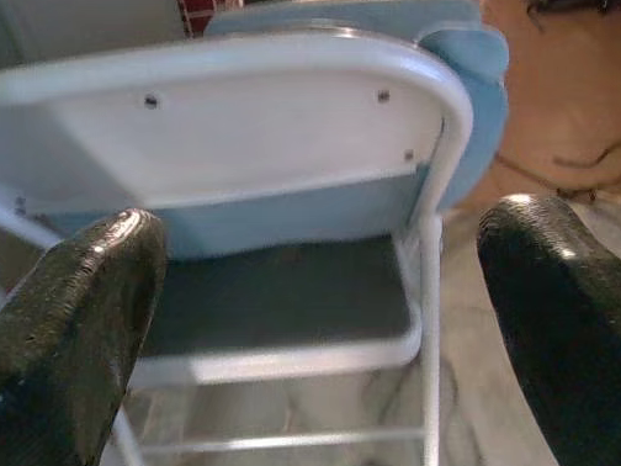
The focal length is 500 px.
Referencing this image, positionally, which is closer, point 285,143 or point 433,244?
point 285,143

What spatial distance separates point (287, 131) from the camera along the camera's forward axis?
346mm

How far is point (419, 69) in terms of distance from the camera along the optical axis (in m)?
0.30

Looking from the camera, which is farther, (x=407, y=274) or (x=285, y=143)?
(x=407, y=274)

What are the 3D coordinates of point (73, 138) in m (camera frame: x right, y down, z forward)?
(-0.163, -0.064, 0.326)

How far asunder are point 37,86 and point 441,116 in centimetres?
26.2

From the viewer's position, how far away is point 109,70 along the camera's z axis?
0.28m

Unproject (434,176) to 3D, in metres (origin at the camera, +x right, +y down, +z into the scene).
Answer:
(0.107, -0.049, 0.434)

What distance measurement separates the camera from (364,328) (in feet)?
1.80

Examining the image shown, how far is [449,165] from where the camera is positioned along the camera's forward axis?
0.41 meters

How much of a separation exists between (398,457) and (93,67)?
0.77 metres

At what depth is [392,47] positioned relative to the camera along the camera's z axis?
291 mm

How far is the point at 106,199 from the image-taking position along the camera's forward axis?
40.7 cm

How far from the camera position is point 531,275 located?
83 millimetres

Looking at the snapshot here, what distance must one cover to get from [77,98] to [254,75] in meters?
0.11

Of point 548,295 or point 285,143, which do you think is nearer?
point 548,295

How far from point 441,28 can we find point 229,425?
76.3cm

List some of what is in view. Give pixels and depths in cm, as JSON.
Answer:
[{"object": "blue folding chair", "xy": [296, 183], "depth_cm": 41.2}]
